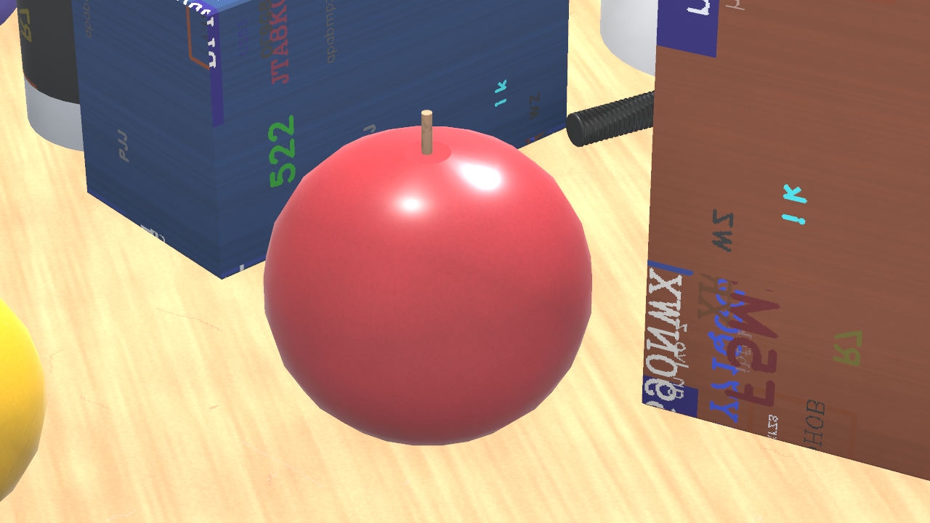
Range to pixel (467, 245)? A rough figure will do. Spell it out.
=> six hundred five millimetres
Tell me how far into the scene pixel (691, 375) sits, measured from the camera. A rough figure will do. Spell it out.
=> six hundred forty-nine millimetres
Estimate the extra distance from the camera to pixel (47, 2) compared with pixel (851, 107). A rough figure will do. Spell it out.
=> one hundred fifty millimetres
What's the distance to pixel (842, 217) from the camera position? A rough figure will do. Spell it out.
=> six hundred nine millimetres
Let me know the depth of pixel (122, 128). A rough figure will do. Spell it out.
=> seven hundred eighteen millimetres
